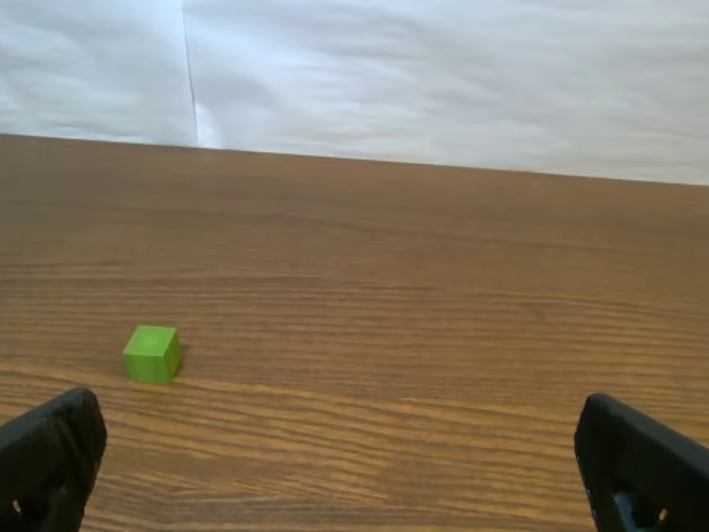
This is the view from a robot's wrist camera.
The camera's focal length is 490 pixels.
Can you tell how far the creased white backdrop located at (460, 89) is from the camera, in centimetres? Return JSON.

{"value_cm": 59.0}

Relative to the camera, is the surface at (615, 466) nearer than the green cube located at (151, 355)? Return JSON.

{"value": true}

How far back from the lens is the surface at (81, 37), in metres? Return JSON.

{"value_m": 0.571}

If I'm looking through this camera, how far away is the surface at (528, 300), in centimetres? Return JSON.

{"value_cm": 42.0}

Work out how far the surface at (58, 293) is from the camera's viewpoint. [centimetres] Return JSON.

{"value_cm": 38.2}

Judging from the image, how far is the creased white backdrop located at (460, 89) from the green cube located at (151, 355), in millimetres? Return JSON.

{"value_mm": 470}

